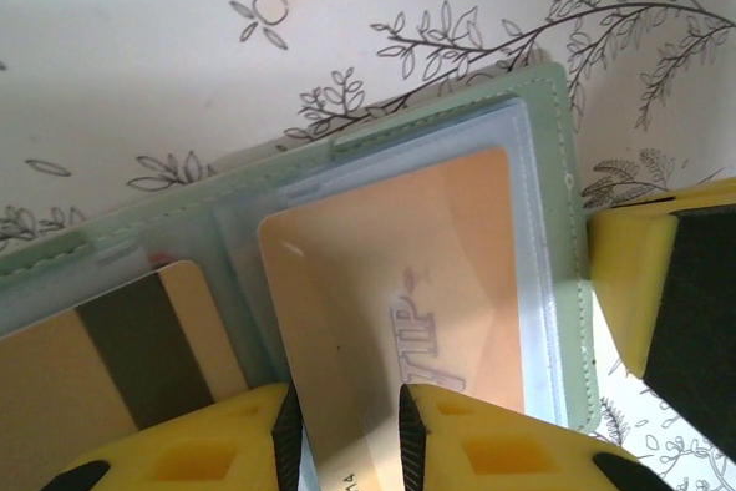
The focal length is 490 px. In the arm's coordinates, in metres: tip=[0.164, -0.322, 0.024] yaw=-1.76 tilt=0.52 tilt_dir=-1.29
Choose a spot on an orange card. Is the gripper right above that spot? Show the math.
Orange card: pixel (412, 266)
Going straight down, the gripper lands at: (346, 400)
Error right in the image ≈ 0.016 m
Error up in the image ≈ 0.024 m
Image right, in the arm's axes = (cos(yaw), sin(yaw)) = (cos(-1.76), sin(-1.76)) = (-0.188, -0.982)
Image up, in the arm's axes = (-sin(yaw), cos(yaw)) = (0.982, -0.188)
Move = error right × image right + error up × image up = 0.016 × (-0.188, -0.982) + 0.024 × (0.982, -0.188) = (0.021, -0.020) m
Target = tip + move = (0.164, -0.322) + (0.021, -0.020) = (0.185, -0.342) m
Distance to move = √(0.021² + (-0.020)²) = 0.029 m
Lined up (within 0.02 m)? 0.029 ≥ 0.02, so no
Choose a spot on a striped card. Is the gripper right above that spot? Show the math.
Striped card: pixel (26, 401)
Going straight down, the gripper lands at: (346, 400)
Error right in the image ≈ -0.052 m
Error up in the image ≈ 0.013 m
Image right, in the arm's axes = (cos(yaw), sin(yaw)) = (cos(-1.76), sin(-1.76)) = (-0.188, -0.982)
Image up, in the arm's axes = (-sin(yaw), cos(yaw)) = (0.982, -0.188)
Move = error right × image right + error up × image up = -0.052 × (-0.188, -0.982) + 0.013 × (0.982, -0.188) = (0.023, 0.049) m
Target = tip + move = (0.164, -0.322) + (0.023, 0.049) = (0.187, -0.273) m
Distance to move = √(0.023² + 0.049²) = 0.054 m
Lined up (within 0.02 m)? 0.054 ≥ 0.02, so no
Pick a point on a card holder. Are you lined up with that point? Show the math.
Card holder: pixel (558, 241)
Going straight down, the gripper lands at: (346, 400)
Error right in the image ≈ 0.063 m
Error up in the image ≈ 0.022 m
Image right, in the arm's axes = (cos(yaw), sin(yaw)) = (cos(-1.76), sin(-1.76)) = (-0.188, -0.982)
Image up, in the arm's axes = (-sin(yaw), cos(yaw)) = (0.982, -0.188)
Move = error right × image right + error up × image up = 0.063 × (-0.188, -0.982) + 0.022 × (0.982, -0.188) = (0.010, -0.066) m
Target = tip + move = (0.164, -0.322) + (0.010, -0.066) = (0.174, -0.388) m
Distance to move = √(0.010² + (-0.066)²) = 0.067 m
Lined up (within 0.02 m)? 0.067 ≥ 0.02, so no
